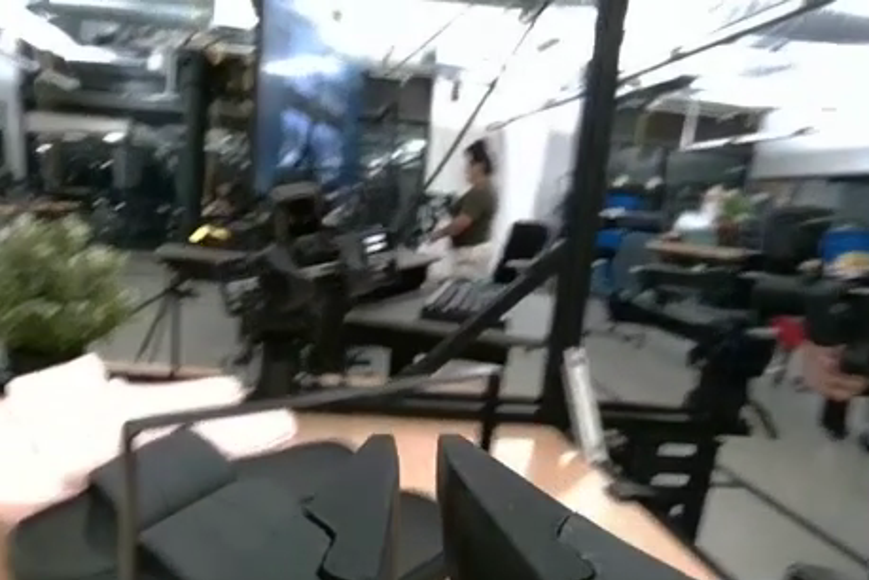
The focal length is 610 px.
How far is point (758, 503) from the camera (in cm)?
283.0
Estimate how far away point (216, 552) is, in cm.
28.7
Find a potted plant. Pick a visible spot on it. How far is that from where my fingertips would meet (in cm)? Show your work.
Where the fingertips would meet: pixel (413, 454), depth ~ 11.0 cm
Potted plant: pixel (42, 300), depth ~ 61.6 cm
Ahead = object depth - fingertip depth = 61.6 - 11.0 = 50.6 cm
Right of the fingertips ~ -32.8 cm
Down from the fingertips ~ -6.6 cm
Distance = sqrt(ahead**2 + right**2 + down**2) = sqrt(50.6**2 + (-32.8)**2 + (-6.6)**2) = 60.7 cm
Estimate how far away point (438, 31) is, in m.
4.972
